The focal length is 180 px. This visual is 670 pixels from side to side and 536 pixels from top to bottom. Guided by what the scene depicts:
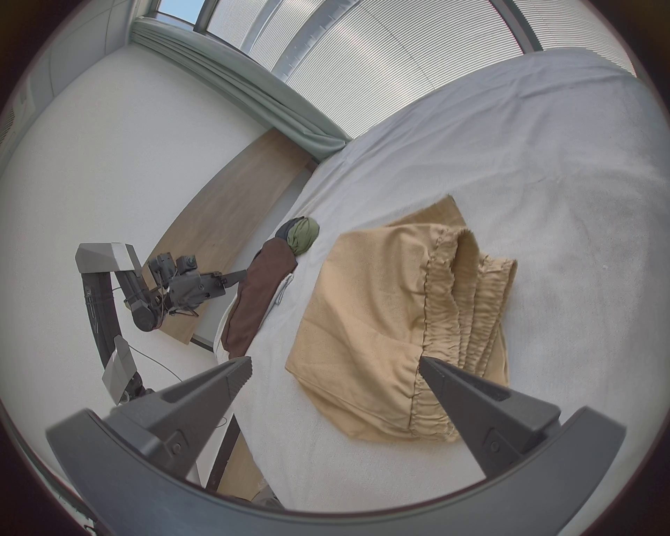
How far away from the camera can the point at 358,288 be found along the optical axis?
0.22m

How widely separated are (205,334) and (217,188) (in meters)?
0.80

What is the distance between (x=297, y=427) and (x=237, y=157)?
1319 mm

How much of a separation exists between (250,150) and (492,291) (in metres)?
1.38

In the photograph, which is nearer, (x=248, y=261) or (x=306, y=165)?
(x=248, y=261)

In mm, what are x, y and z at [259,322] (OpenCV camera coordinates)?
(-194, 138, 439)

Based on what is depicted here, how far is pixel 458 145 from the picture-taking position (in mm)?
257

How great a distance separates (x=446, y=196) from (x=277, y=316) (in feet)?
1.31

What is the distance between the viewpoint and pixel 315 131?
1055 millimetres

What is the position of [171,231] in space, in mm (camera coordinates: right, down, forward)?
(-826, -188, 719)

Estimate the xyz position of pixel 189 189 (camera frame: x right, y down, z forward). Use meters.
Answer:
(-0.814, -0.444, 0.799)

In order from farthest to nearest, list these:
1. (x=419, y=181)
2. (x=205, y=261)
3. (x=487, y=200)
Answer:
(x=205, y=261) > (x=419, y=181) > (x=487, y=200)

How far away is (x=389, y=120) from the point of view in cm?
74.7

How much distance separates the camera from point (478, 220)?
16.7 cm

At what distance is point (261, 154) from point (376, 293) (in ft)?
4.21

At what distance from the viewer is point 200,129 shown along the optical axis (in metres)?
0.82

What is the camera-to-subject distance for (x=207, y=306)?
795 millimetres

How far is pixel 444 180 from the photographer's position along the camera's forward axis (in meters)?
0.24

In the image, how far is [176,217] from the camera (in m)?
0.75

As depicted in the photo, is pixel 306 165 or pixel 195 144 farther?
pixel 306 165

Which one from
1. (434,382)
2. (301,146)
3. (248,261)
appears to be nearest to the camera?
(434,382)

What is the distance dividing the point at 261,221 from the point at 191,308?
32.95 inches

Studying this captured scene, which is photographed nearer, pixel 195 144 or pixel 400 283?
pixel 400 283
